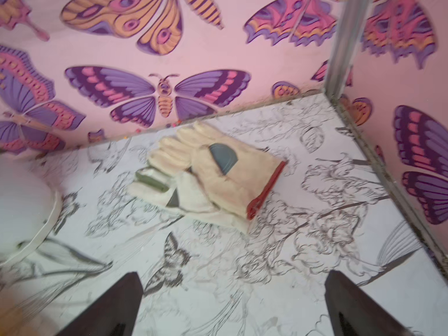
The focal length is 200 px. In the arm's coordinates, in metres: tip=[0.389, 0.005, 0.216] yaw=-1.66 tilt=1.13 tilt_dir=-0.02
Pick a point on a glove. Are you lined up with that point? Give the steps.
Glove: pixel (237, 171)
Spot straight below the gripper: (256, 317)
Error right in the picture ≈ -0.019 m
Error up in the picture ≈ 0.204 m
Picture right, in the arm's axes = (cos(yaw), sin(yaw)) = (cos(-1.66), sin(-1.66)) = (-0.089, -0.996)
Picture up, in the arm's axes = (-sin(yaw), cos(yaw)) = (0.996, -0.089)
Move = error right * picture right + error up * picture up = -0.019 * (-0.089, -0.996) + 0.204 * (0.996, -0.089) = (0.205, 0.001) m
Goal = tip + move = (0.389, 0.005) + (0.205, 0.001) = (0.594, 0.006) m
Distance to move = sqrt(0.205^2 + 0.001^2) = 0.205 m
Lined up (within 0.02 m)? 0.205 >= 0.02, so no
